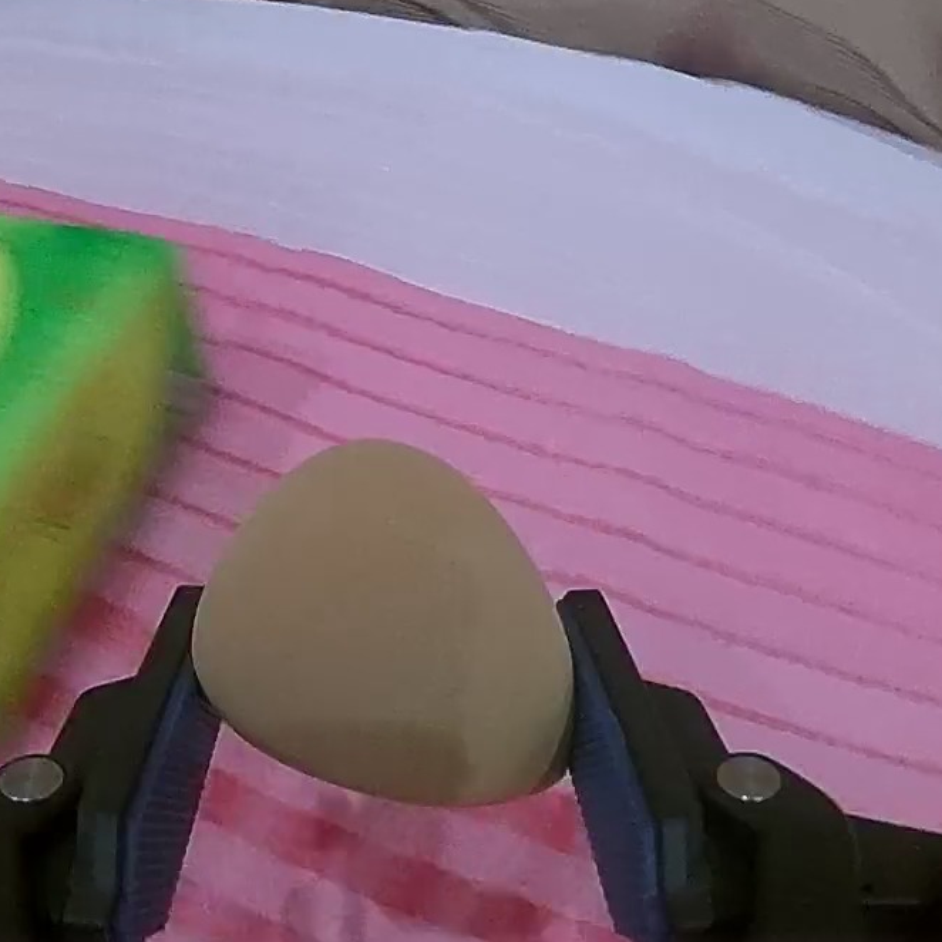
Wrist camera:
Side to side, the width of the tan egg-shaped sponge is about 42 mm.
